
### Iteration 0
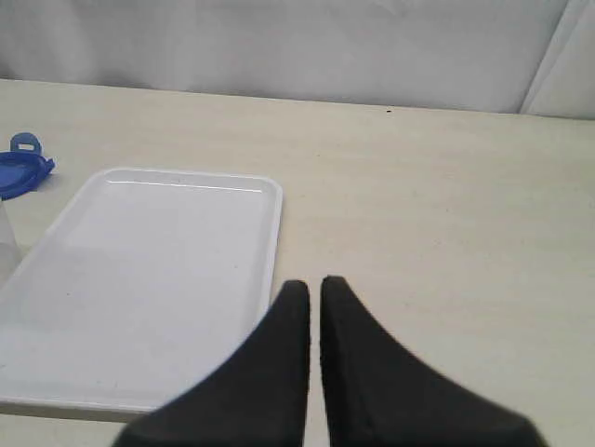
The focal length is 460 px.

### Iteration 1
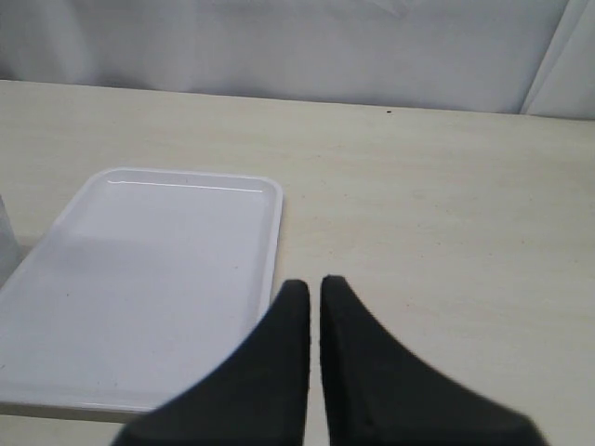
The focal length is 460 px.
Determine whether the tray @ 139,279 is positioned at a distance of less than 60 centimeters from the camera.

Yes.

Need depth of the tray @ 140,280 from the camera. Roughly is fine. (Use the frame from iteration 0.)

39 centimeters.

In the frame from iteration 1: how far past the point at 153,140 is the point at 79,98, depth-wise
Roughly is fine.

9 centimeters.

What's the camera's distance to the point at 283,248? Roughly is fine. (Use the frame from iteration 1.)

43 centimeters.

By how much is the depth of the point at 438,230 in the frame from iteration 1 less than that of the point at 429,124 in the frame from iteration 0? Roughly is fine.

21 centimeters.

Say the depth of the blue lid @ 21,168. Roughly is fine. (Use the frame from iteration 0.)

50 centimeters.

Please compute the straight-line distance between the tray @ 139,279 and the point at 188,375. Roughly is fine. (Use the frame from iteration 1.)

11 centimeters.

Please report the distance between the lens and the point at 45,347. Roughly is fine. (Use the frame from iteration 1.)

33 centimeters.

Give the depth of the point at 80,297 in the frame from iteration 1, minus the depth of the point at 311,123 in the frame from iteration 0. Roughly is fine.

-29 centimeters.

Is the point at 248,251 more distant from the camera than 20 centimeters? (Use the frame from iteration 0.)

Yes.

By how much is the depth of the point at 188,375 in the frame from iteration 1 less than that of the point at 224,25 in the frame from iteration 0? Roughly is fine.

35 centimeters.

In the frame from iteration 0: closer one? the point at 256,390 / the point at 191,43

The point at 256,390.

